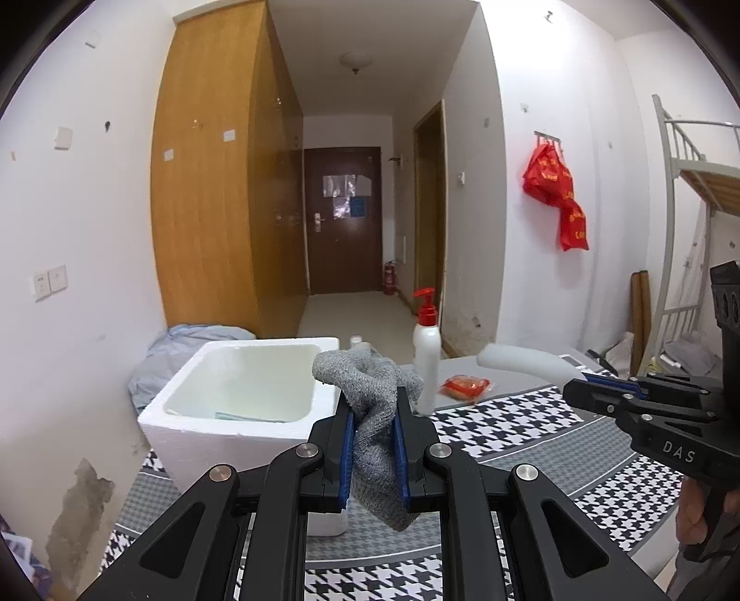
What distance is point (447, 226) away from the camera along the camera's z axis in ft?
6.695

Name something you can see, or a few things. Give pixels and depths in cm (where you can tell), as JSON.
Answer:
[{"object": "grey knitted sock", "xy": [370, 397], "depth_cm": 10.4}, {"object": "white foam box", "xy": [231, 415]}]

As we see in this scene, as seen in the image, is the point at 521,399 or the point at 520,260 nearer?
the point at 521,399

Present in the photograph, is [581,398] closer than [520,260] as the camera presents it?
Yes

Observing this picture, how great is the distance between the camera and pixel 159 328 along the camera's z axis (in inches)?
48.64

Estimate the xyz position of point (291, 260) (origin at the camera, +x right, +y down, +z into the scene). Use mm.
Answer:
(-743, -568, 2516)

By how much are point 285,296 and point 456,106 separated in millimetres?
1918

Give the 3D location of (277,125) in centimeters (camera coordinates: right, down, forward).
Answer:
(-69.7, -145.1, 165.2)

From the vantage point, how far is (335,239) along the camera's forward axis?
12.166 ft

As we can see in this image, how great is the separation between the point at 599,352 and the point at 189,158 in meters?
2.939

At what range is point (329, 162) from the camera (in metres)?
3.338

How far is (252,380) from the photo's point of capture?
1.104 feet

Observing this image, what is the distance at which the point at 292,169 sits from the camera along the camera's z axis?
2.512m

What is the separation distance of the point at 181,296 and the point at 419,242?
221.8cm

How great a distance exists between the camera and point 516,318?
146.2 centimetres

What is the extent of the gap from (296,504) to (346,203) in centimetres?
387.5

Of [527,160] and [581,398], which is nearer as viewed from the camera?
[581,398]

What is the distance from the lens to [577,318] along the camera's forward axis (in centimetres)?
153.2
